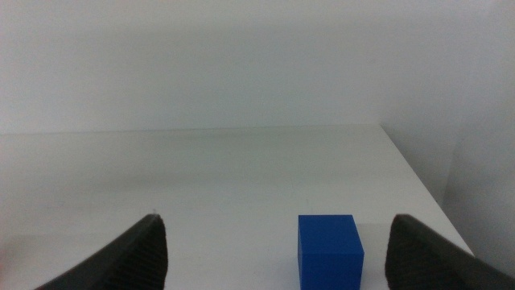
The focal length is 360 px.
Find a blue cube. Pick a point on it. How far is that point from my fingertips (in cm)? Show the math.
Where the fingertips would meet: at (274, 245), depth ≈ 11.9 cm
Blue cube: at (331, 254), depth ≈ 29.3 cm
Ahead = object depth - fingertip depth = 29.3 - 11.9 = 17.4 cm
Right of the fingertips ≈ 5.7 cm
Down from the fingertips ≈ 5.4 cm
Total distance = sqrt(ahead^2 + right^2 + down^2) = sqrt(17.4^2 + 5.7^2 + 5.4^2) = 19.1 cm
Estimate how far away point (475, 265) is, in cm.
8.4
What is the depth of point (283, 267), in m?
0.351
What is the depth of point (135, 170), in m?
0.529
